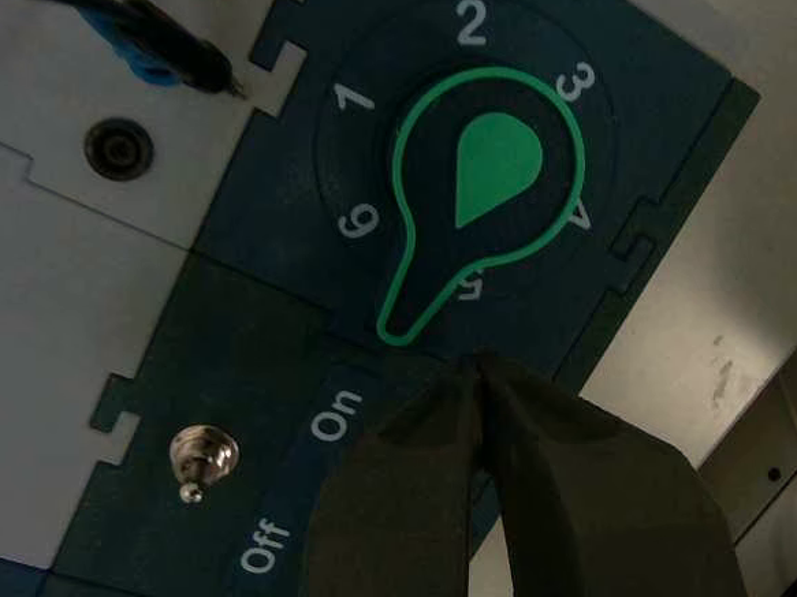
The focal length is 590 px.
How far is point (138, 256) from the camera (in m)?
0.14
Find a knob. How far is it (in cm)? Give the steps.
Pixel: (490, 172)
Edge pixels: (396, 200), (571, 216)
Size in pixels = sqrt((571 - 396)^2 + (216 - 200)^2) = 176 px
Physical size: about 3.7 cm
Distance from the camera = focal length * physical size / size in pixels = 590 * 3.7 / 176 = 12.4 cm
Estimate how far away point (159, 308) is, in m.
0.14
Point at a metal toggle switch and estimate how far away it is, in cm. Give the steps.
Pixel: (201, 458)
Edge pixels: (177, 435), (218, 480)
Size in pixels = sqrt((218 - 177)^2 + (480 - 435)^2) = 61 px
Physical size: about 1.6 cm
Distance from the camera = focal length * physical size / size in pixels = 590 * 1.6 / 61 = 15.5 cm
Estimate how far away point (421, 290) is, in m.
0.13
